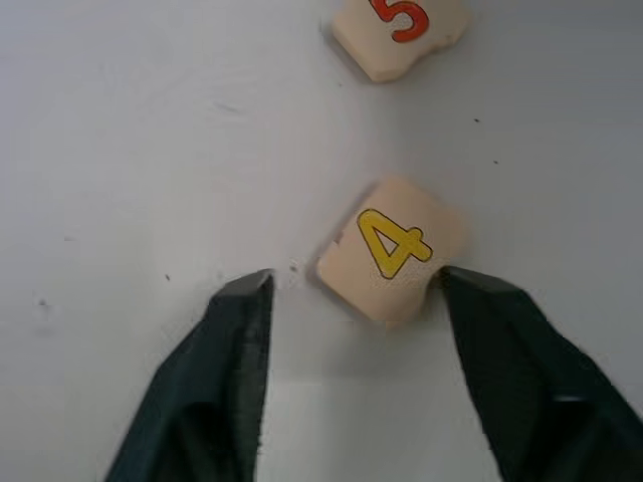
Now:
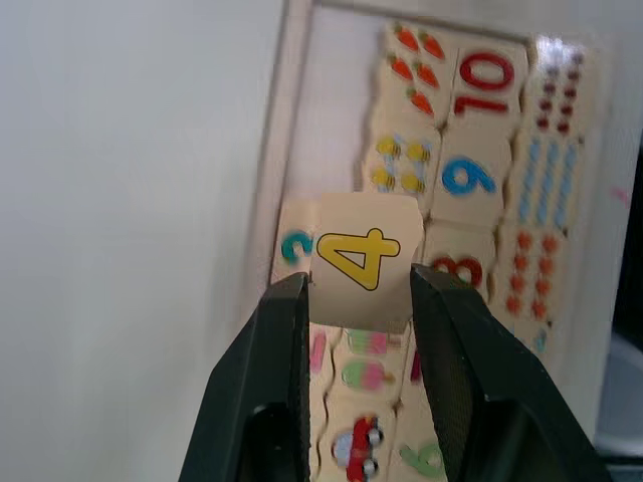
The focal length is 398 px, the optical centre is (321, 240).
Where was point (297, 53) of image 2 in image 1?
out of view
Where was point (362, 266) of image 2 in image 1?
moved
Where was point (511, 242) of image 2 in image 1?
out of view
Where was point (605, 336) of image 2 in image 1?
out of view
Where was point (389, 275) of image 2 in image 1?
moved
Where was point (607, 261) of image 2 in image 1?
out of view
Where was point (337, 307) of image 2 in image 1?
moved
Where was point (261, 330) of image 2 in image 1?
on the gripper
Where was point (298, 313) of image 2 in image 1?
on the gripper
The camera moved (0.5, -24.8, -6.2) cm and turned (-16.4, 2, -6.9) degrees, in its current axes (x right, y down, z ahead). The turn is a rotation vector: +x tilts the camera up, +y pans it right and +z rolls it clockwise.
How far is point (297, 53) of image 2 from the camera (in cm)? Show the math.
In image 1: out of view, so can't triangulate
Depth by eye ≈ 15.0 cm
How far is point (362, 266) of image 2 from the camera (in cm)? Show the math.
In image 1: it moved, so can't triangulate
Depth by eye ≈ 10.0 cm
